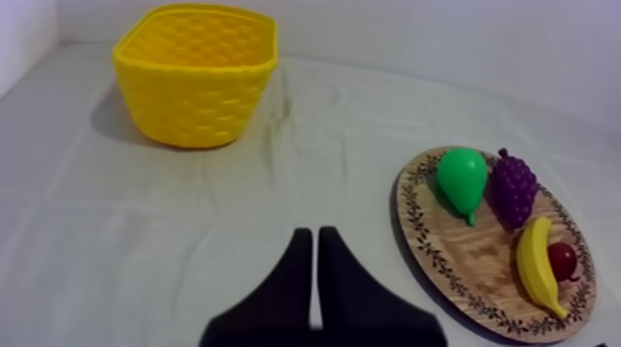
[INFO] the green pear at (463, 180) depth value: 41 cm.
[INFO] camera range to the spot at pixel (219, 228): 35 cm.
[INFO] the yellow basket at (197, 75) depth (from camera): 34 cm.
